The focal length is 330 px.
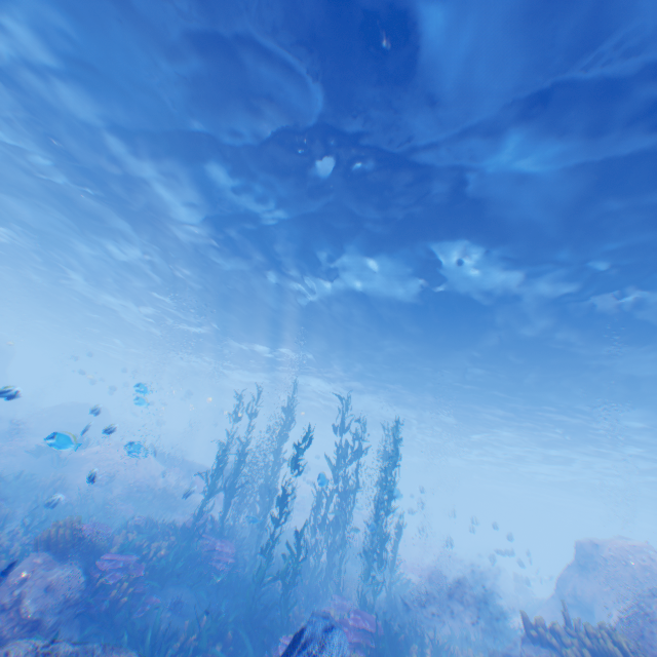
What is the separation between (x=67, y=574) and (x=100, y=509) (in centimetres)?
959

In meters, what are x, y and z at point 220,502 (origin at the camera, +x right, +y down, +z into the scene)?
(-8.49, 13.65, 25.77)

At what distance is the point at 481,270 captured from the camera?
12.2 metres

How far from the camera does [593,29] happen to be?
5.97 metres

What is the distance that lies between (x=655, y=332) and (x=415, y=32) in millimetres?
14011

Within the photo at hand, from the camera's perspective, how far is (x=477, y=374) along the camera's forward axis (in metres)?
20.4

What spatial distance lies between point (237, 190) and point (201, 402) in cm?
6162

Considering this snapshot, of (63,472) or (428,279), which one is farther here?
(63,472)

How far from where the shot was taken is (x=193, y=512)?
40.8ft

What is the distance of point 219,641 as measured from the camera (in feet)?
27.6

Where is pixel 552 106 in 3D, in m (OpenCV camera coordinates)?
(4.89, -4.84, 7.16)

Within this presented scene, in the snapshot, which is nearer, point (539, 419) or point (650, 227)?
point (650, 227)

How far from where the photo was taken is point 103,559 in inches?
340

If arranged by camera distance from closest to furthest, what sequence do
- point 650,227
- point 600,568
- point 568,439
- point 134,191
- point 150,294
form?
point 650,227, point 134,191, point 600,568, point 150,294, point 568,439

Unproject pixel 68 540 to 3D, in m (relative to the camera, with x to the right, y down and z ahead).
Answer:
(-6.50, 5.30, 8.21)

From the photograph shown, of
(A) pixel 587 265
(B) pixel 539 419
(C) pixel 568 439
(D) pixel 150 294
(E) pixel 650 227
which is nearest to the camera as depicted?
(E) pixel 650 227

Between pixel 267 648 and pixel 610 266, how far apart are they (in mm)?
14777

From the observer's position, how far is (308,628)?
15.5ft

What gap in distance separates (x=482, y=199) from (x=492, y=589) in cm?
3191

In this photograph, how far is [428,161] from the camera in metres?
9.00

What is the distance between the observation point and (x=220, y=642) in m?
8.37

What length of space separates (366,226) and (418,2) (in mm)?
6048

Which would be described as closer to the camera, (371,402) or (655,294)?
(655,294)
